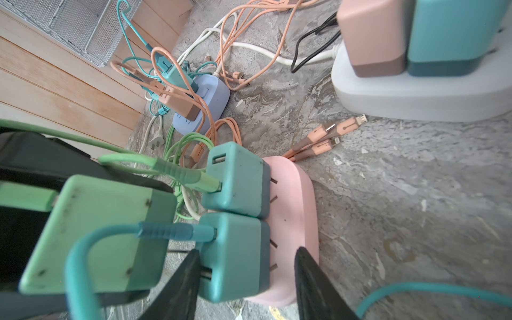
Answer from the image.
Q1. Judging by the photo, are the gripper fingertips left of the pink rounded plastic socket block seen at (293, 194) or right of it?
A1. Left.

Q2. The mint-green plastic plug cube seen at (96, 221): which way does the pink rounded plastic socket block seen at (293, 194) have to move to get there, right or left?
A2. Left.

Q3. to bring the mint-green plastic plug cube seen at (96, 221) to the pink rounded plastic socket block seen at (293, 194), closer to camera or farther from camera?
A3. Farther.

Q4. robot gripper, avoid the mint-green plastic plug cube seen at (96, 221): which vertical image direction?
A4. Down.

